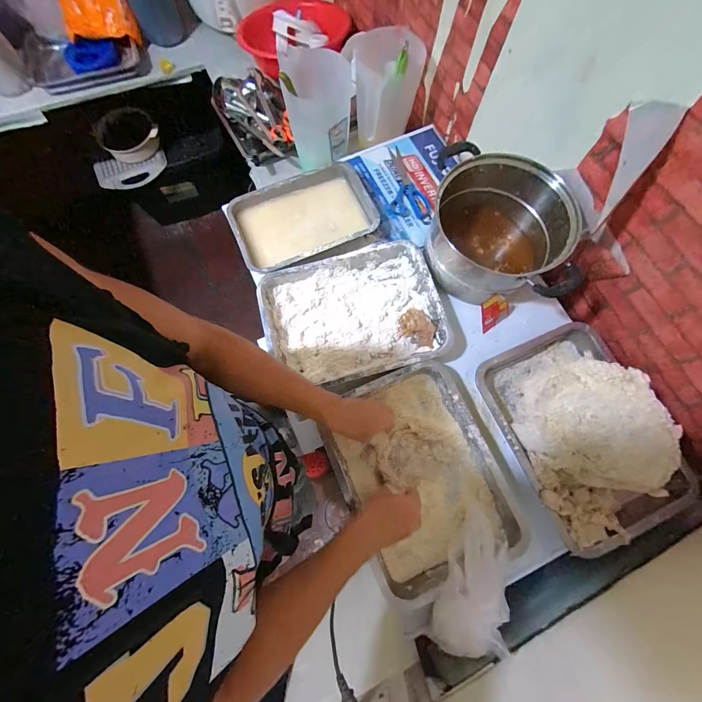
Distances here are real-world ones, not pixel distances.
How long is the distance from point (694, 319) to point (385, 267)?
53.0 centimetres

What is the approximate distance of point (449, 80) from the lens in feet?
2.480

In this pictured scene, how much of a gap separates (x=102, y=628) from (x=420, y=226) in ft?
2.495

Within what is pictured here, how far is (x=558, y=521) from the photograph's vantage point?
1.660 ft

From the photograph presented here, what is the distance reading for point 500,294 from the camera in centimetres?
59.0

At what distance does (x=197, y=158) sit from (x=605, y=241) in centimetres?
162.3

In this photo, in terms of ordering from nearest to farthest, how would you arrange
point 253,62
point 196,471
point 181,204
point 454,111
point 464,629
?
point 196,471 < point 464,629 < point 454,111 < point 253,62 < point 181,204

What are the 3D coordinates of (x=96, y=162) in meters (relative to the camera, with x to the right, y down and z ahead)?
(-1.090, -0.807, 1.296)

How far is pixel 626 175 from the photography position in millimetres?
485

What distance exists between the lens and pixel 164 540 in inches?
8.45

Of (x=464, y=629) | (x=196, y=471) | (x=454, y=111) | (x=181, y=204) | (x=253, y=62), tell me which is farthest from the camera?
(x=181, y=204)

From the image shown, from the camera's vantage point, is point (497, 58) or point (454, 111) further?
point (454, 111)

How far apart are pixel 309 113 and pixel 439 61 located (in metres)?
0.396

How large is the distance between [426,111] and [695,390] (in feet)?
3.112

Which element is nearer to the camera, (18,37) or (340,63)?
(340,63)

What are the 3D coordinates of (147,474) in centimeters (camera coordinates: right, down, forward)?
(-14.8, 9.0, 22.1)

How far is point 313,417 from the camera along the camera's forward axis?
0.481m

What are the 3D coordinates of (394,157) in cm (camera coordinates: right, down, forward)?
(10.9, -48.3, 75.6)

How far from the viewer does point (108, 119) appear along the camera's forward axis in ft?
3.977

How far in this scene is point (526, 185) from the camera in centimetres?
60.8

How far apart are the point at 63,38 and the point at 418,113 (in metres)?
1.169

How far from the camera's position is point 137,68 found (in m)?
1.034

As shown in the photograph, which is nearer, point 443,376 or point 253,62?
point 443,376
